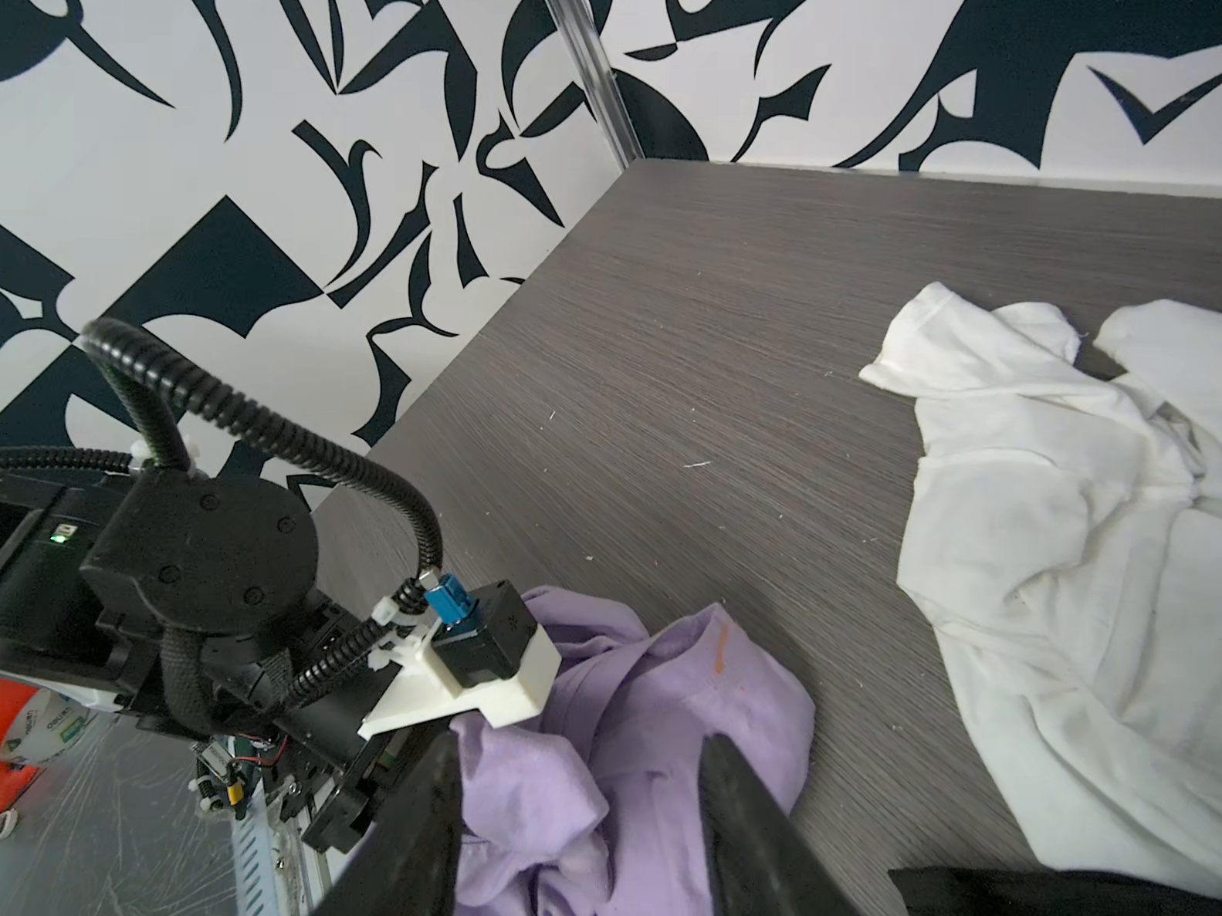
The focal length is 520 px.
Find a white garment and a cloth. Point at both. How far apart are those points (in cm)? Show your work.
White garment: pixel (1121, 555), depth ≈ 24.5 cm
Cloth: pixel (638, 717), depth ≈ 29.5 cm
Gap in the image plane ≈ 24.4 cm
Depth gap = 29.5 − 24.5 = 5.0 cm
Straight-line distance = √(gap in the image plane² + depth gap²) = √(24.4² + 5.0²) = 24.9 cm
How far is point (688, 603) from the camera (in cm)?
37.0
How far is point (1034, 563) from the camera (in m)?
0.254
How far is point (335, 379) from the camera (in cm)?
72.3
